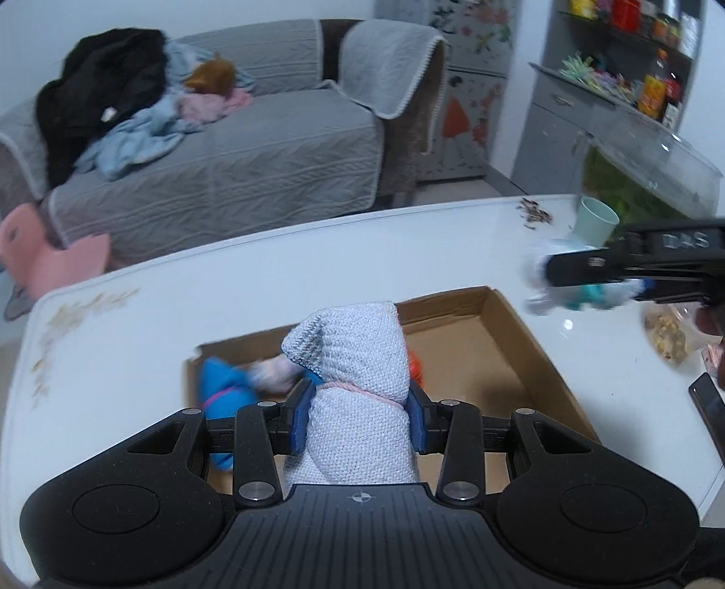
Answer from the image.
The camera's distance to point (215, 361) comes out to 0.260 m.
Seen from the camera, point (465, 50) lies at a depth of 1.096 m.
In this image, the depth of point (474, 442) is roughly 0.073 m.
